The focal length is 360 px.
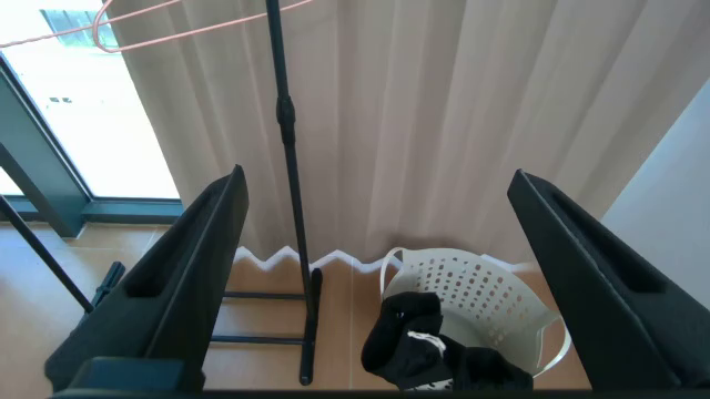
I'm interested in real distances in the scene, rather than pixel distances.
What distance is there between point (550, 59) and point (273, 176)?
828 millimetres

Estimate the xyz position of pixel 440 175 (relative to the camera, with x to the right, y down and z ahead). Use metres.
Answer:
(0.262, -0.071, 1.054)

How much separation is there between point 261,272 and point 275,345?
0.977 ft

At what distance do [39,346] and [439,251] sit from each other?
1.320 metres

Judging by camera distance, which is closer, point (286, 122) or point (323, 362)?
point (286, 122)

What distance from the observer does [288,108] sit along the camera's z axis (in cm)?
64.1

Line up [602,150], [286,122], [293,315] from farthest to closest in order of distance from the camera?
[293,315]
[602,150]
[286,122]

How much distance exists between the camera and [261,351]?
45.89 inches

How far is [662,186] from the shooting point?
3.261 feet

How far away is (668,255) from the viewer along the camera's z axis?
0.979 m

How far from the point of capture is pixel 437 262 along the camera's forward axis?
3.611ft

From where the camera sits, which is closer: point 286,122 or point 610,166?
point 286,122

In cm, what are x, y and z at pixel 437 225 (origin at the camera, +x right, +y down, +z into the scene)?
(29.5, 8.8, 123.3)

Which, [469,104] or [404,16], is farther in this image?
[469,104]

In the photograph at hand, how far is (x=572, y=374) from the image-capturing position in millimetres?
1136

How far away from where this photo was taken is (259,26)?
0.792 m

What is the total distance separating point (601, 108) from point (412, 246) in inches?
27.98

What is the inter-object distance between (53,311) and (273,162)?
953mm

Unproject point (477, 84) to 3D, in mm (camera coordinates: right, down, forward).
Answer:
(305, -279, 867)

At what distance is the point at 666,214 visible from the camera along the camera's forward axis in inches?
38.73

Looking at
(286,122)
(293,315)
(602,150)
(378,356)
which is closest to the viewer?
(286,122)

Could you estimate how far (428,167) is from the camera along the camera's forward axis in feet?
3.445

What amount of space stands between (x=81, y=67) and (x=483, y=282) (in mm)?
1434
